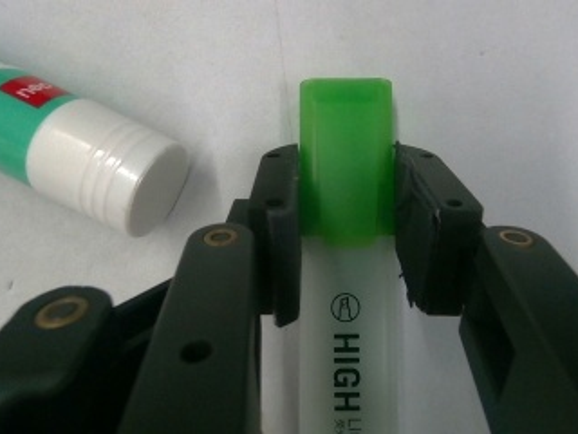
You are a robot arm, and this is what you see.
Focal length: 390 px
From where this photo was taken, how far away is the green-capped highlighter near (347, 272) in cm? Reply in plain English.
=> The camera depth at the green-capped highlighter near (347, 272) is 9.3 centimeters.
Give the 3D distance separating the green-capped highlighter near (347, 272) and the glue stick near (53, 140). [cm] Reply in plain English.
=> The straight-line distance between the green-capped highlighter near (347, 272) and the glue stick near (53, 140) is 7.2 centimeters.
How much distance separates the camera from the surface at (15, 288) in cm? Reply in plain English.
=> The distance between the lens and the surface at (15, 288) is 11.5 centimeters.
Camera distance of the glue stick near (53, 140) in cm? Reply in plain English.
=> The distance between the lens and the glue stick near (53, 140) is 8.9 centimeters.
